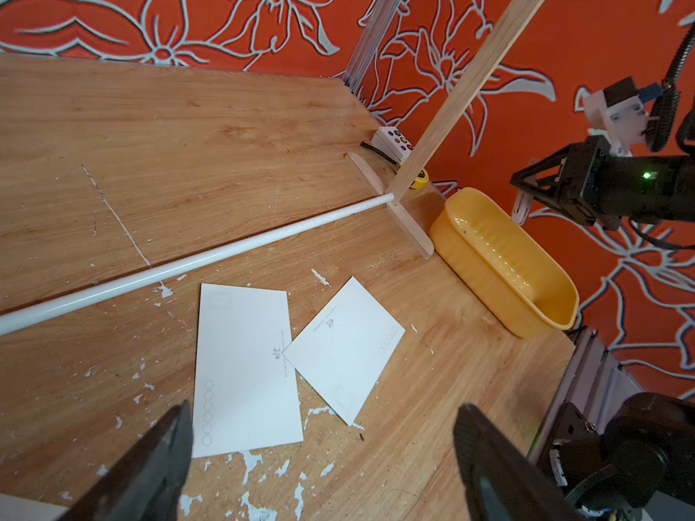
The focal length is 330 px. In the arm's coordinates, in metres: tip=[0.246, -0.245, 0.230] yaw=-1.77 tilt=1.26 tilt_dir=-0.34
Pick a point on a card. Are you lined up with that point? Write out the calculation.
Card: at (341, 351)
Going straight down, the gripper lands at: (205, 509)
Offset right in the image ≈ 0.114 m
Offset up in the image ≈ 0.135 m
Image right, in the arm's axes = (cos(yaw), sin(yaw)) = (cos(-1.77), sin(-1.77)) = (-0.198, -0.980)
Image up, in the arm's axes = (-sin(yaw), cos(yaw)) = (0.980, -0.198)
Move = offset right * image right + offset up * image up = 0.114 * (-0.198, -0.980) + 0.135 * (0.980, -0.198) = (0.110, -0.138) m
New position = tip + move = (0.246, -0.245) + (0.110, -0.138) = (0.356, -0.383) m
Distance to move = sqrt(0.110^2 + (-0.138)^2) = 0.176 m
Lined up (within 0.02 m)? 0.176 >= 0.02, so no
